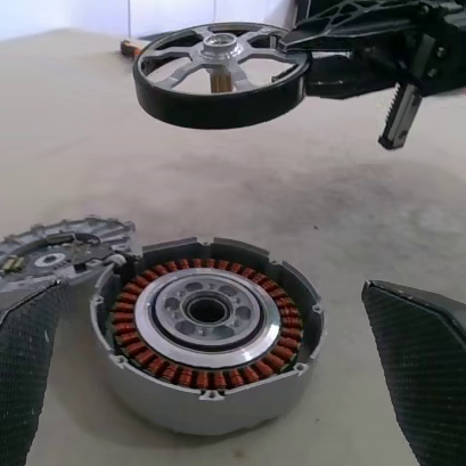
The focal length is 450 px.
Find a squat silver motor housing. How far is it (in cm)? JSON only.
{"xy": [182, 409], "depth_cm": 14.7}
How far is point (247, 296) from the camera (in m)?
0.179
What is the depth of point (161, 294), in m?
0.176
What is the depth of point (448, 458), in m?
0.072
